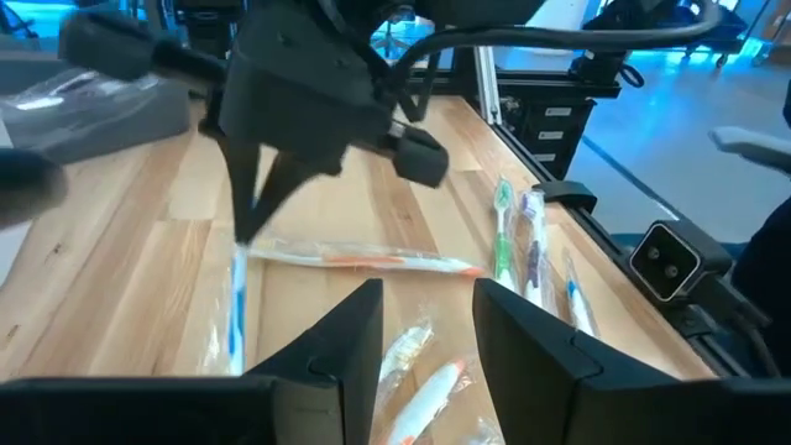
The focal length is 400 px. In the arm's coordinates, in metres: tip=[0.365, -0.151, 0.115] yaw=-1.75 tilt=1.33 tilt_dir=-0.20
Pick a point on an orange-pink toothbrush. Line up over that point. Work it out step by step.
Orange-pink toothbrush: at (427, 389)
Where the gripper would land: below the picture
Gap right in the picture ~ 0.013 m
Gap up in the picture ~ 0.049 m
Picture right, in the arm's axes = (cos(yaw), sin(yaw)) = (cos(-1.75), sin(-1.75)) = (-0.178, -0.984)
Picture up, in the arm's axes = (-sin(yaw), cos(yaw)) = (0.984, -0.178)
Move = gap right * picture right + gap up * picture up = 0.013 * (-0.178, -0.984) + 0.049 * (0.984, -0.178) = (0.046, -0.022) m
Target = tip + move = (0.365, -0.151) + (0.046, -0.022) = (0.411, -0.173) m
Distance to move = sqrt(0.046**2 + (-0.022)**2) = 0.051 m
Lined up before the move (within 0.02 m)? 0.051 >= 0.02, so no
